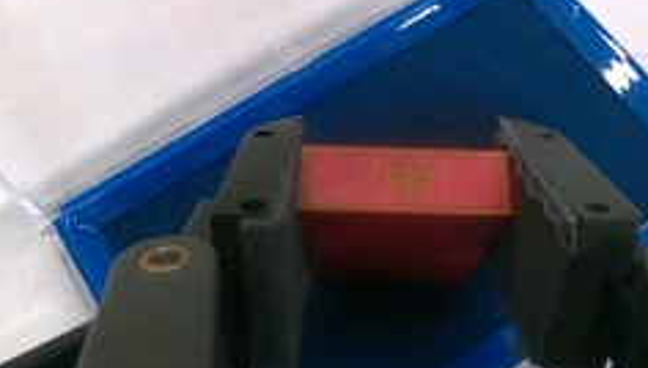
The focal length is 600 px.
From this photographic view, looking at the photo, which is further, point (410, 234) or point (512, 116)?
point (512, 116)

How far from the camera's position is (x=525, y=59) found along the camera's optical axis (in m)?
0.143

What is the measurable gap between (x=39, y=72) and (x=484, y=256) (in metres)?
0.131

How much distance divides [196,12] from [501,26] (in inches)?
3.28

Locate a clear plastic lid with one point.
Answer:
(116,20)

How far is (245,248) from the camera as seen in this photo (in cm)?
7.6

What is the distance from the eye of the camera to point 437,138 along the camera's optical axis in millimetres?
137

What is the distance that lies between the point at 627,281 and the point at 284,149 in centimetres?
5.2

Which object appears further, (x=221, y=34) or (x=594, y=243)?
(x=221, y=34)

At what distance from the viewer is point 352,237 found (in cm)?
9.4

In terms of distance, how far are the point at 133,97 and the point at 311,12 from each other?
54 mm

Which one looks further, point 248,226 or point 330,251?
point 330,251

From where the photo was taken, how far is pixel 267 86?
0.462ft

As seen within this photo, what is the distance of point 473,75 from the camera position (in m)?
0.142

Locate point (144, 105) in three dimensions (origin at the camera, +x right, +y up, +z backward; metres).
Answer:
(-0.047, 0.020, -0.162)

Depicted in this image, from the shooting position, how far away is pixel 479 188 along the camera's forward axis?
0.278ft

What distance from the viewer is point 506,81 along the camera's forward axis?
0.141 meters

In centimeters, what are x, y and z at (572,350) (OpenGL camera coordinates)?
(3.5, -2.3, -8.0)

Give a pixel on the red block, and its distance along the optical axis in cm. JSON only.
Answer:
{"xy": [405, 210], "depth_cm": 8.3}
